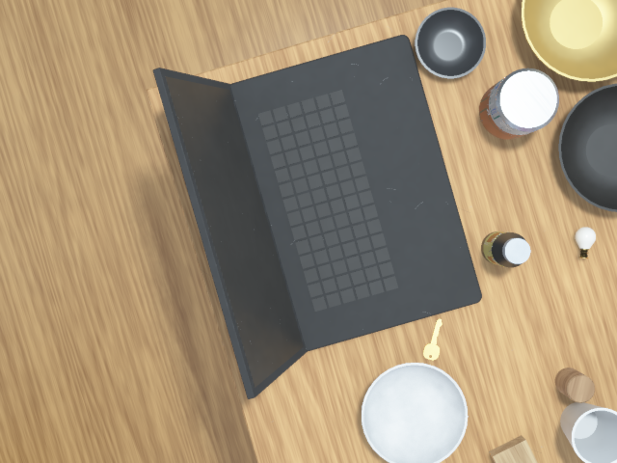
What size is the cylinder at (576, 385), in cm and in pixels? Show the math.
Actual size ~ 5.4 cm
Edge pixels: (557, 373), (592, 396)
Apparent size = sqrt((592 - 557)**2 + (396 - 373)**2) = 42 px
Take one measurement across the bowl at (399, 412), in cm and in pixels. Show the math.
Actual size ~ 13.2 cm
Edge pixels: (362, 412), (467, 412)
Apparent size = 467 - 362 = 105 px
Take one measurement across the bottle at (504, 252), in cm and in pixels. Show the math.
Actual size ~ 4.0 cm
Edge pixels: (503, 266), (507, 232)
Apparent size = sqrt((507 - 503)**2 + (266 - 232)**2) = 34 px
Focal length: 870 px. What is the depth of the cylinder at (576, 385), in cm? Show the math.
Depth = focal length * actual size / apparent size = 870 * 5.4 / 42 = 111.9 cm
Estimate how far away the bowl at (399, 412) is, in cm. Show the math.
Depth = focal length * actual size / apparent size = 870 * 13.2 / 105 = 109.4 cm
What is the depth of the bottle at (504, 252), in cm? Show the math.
Depth = focal length * actual size / apparent size = 870 * 4.0 / 34 = 102.4 cm
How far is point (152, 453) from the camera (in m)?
1.982
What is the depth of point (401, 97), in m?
1.112
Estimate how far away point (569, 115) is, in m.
1.080
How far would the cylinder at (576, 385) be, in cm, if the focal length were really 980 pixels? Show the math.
Depth = focal length * actual size / apparent size = 980 * 5.4 / 42 = 126.0 cm
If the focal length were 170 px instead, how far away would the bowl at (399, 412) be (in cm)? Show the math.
Depth = focal length * actual size / apparent size = 170 * 13.2 / 105 = 21.4 cm
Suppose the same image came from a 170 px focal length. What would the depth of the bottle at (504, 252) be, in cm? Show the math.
Depth = focal length * actual size / apparent size = 170 * 4.0 / 34 = 20.0 cm
